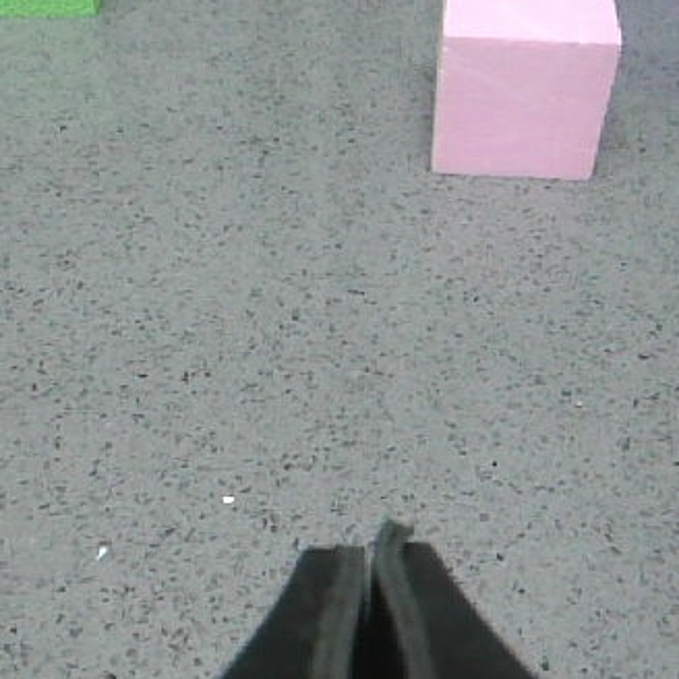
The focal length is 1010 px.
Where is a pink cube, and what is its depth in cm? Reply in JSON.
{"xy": [533, 38], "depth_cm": 35.6}
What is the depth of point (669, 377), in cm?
33.0
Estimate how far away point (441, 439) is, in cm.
31.2
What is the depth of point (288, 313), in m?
0.35
